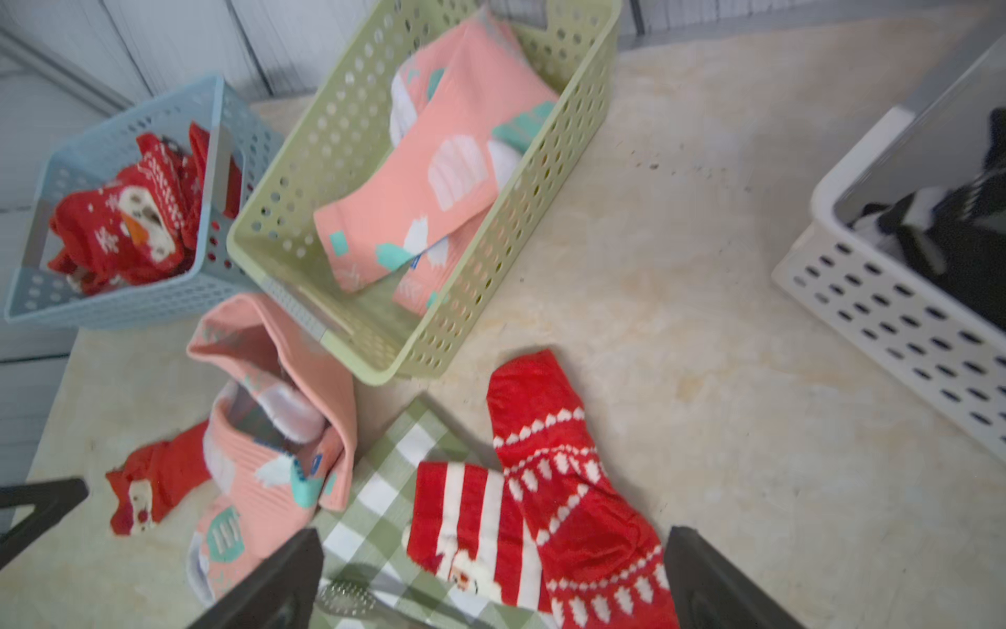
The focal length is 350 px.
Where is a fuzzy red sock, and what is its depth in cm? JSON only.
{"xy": [162, 470], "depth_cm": 36.3}
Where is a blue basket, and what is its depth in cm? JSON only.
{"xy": [102, 155], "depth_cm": 42.9}
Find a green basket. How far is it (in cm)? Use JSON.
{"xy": [337, 147], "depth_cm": 32.8}
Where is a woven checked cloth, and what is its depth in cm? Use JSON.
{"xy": [361, 533], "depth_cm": 28.1}
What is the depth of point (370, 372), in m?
0.232
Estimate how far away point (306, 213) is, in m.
0.333
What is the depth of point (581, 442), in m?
0.241
